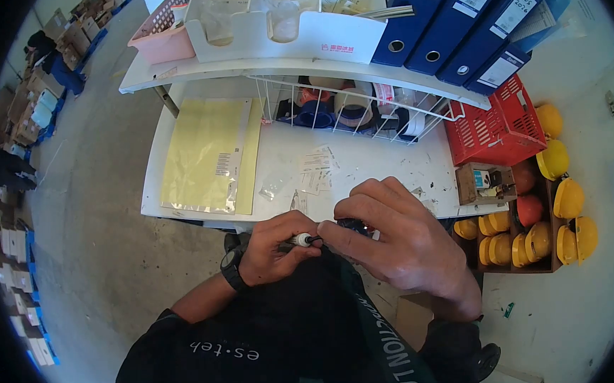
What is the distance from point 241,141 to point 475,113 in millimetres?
632

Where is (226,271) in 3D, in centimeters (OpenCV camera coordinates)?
(-11.4, 11.2, 28.0)

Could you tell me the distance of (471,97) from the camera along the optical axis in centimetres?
35.5

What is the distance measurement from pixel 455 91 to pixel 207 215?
2.045ft

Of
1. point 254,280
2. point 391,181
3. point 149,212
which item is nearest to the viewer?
point 391,181

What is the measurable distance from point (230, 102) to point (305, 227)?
1.487 feet

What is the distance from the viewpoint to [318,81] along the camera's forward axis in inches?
19.74

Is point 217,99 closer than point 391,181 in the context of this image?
No

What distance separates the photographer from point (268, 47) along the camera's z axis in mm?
294

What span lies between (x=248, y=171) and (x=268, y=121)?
0.131 meters

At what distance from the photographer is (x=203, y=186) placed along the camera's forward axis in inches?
19.03

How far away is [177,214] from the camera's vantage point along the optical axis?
0.470 metres

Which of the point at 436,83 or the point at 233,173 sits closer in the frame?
the point at 436,83

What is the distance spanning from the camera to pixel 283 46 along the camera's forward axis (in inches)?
11.67

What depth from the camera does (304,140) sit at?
538 millimetres

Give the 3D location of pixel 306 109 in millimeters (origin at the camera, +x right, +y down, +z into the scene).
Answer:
(-3, -195, 493)

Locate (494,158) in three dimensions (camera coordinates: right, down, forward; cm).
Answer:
(49.7, -8.2, 41.7)

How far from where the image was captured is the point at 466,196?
0.507 m

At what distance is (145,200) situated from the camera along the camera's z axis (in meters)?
0.459

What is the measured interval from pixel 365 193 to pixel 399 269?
0.066 m

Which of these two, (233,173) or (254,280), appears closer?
(254,280)

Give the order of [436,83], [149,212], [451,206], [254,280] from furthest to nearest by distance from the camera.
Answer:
[451,206], [149,212], [436,83], [254,280]

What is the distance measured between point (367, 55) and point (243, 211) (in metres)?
0.410
